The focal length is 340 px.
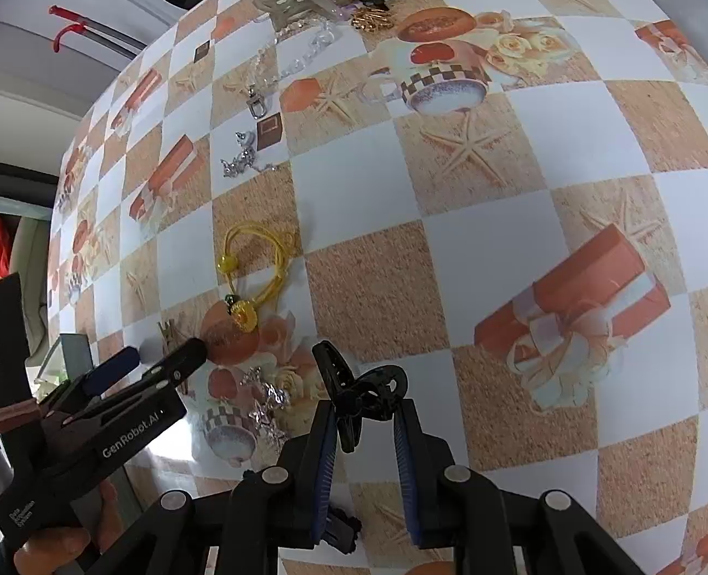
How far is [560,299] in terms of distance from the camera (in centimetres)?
13.5

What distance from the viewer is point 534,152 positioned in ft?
0.475

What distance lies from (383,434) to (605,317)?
125 millimetres

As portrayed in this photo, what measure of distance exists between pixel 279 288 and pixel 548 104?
0.186 m

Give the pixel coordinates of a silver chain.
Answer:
(266, 400)

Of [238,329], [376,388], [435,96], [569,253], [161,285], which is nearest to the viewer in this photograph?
[376,388]

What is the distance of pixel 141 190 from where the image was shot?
0.262m

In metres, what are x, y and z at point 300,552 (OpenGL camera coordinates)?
(-0.037, -0.171, -0.168)

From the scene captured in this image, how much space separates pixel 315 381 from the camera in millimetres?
176

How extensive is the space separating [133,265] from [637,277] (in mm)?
357

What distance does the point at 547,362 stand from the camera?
0.439ft

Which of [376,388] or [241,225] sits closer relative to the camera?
[376,388]

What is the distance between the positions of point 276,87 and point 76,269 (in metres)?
0.323

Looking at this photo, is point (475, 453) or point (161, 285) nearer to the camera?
point (475, 453)

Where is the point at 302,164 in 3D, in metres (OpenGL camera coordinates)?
(-0.031, 0.075, -0.193)

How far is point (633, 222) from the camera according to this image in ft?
0.402

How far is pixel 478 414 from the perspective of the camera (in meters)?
0.143

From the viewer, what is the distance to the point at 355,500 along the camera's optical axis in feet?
0.524
